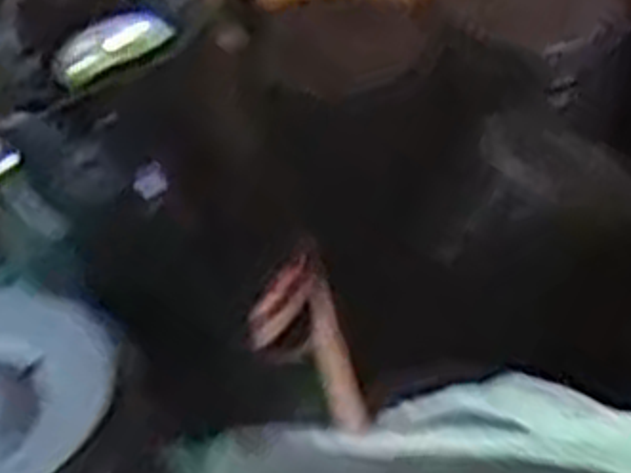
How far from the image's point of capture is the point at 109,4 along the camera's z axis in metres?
0.583

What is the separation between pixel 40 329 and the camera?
0.538 metres

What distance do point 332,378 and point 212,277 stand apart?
8.4cm

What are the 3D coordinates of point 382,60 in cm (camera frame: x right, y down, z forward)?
(4.3, -11.1, 90.4)

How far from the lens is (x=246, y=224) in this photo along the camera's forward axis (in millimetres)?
627

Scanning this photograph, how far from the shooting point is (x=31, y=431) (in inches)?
19.93

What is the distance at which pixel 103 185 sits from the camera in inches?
23.45

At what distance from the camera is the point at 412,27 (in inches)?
35.79

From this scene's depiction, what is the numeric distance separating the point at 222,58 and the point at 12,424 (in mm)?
179

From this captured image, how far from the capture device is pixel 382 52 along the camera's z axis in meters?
0.909

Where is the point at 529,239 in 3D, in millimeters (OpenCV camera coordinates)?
(136, 2, 896)

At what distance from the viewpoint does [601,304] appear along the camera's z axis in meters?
0.910

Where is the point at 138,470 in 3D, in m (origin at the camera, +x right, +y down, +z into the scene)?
(-0.071, 0.094, 0.577)

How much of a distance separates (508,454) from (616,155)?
63.1 cm

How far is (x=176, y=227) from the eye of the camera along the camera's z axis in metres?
0.616
